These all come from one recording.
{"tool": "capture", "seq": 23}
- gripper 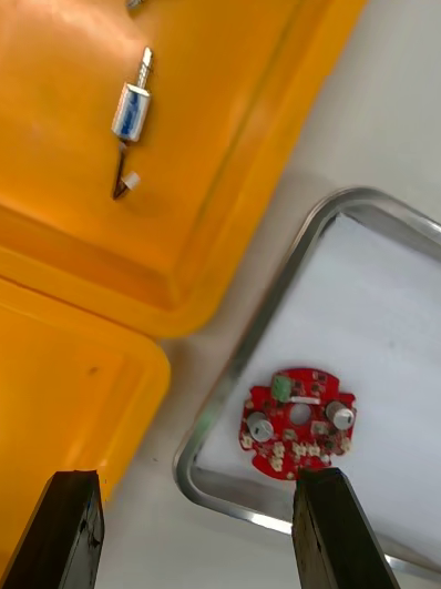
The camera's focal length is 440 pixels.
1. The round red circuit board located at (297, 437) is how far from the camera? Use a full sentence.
From the lens, the round red circuit board located at (297, 437) is about 344 mm away.
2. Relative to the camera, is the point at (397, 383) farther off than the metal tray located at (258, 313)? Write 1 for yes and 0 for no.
1
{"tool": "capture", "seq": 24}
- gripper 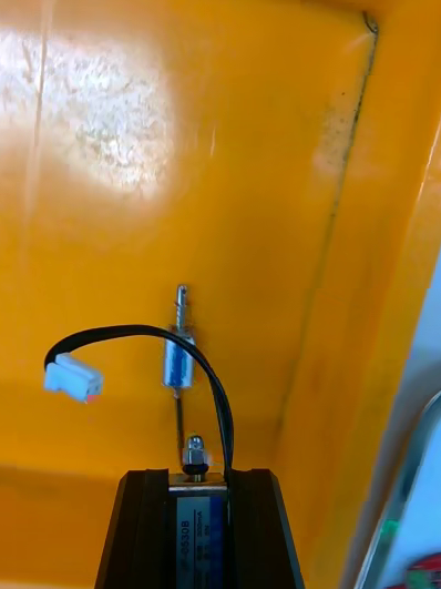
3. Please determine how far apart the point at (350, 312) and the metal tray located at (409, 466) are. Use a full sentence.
Going straight from the point at (350, 312) to the metal tray located at (409, 466) covers 105 mm.
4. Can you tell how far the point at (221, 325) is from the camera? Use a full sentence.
The point at (221, 325) has a depth from the camera of 236 mm.
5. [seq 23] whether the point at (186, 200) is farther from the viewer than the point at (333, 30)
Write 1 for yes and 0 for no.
1
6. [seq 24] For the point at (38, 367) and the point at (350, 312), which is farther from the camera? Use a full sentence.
Comparing how far the point at (38, 367) and the point at (350, 312) are from the camera, the farther is the point at (38, 367).
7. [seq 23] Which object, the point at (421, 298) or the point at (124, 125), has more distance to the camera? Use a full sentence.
In terms of distance to the camera, between the point at (421, 298) and the point at (124, 125) the larger belongs to the point at (421, 298).
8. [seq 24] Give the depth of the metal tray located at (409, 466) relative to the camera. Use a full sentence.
The metal tray located at (409, 466) has a depth from the camera of 241 mm.
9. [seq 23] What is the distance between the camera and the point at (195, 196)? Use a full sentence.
Judging by eye, the point at (195, 196) is 290 mm from the camera.
